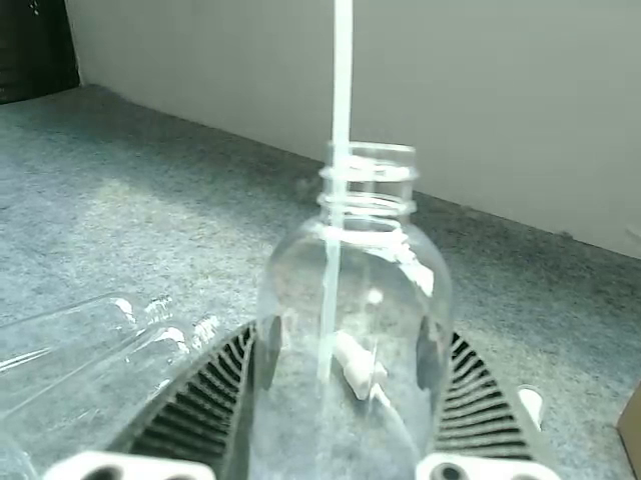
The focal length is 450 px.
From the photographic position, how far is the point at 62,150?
0.50 m

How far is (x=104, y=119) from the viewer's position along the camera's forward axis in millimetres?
580

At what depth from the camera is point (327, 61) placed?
0.47 metres

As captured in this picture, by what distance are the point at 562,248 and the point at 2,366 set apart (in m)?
0.43

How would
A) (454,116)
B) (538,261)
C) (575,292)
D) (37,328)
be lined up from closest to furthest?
(37,328)
(575,292)
(538,261)
(454,116)

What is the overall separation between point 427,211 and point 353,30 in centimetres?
19.1

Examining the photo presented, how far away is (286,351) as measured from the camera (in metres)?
0.10

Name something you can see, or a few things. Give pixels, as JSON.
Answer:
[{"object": "clear bottle", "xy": [351, 319]}]

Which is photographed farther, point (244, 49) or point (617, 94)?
point (244, 49)

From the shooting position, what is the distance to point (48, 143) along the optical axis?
0.51 m

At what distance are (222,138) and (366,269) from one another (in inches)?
19.94

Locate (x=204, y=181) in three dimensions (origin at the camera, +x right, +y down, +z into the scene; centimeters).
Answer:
(-13.1, -6.1, 46.4)

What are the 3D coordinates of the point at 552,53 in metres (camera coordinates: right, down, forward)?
(0.180, -0.153, 0.370)

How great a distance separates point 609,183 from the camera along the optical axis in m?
0.40

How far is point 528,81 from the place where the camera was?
0.39m

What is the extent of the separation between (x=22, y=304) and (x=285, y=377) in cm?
28.0

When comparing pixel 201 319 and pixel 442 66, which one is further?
pixel 442 66

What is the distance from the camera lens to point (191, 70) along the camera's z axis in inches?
22.17
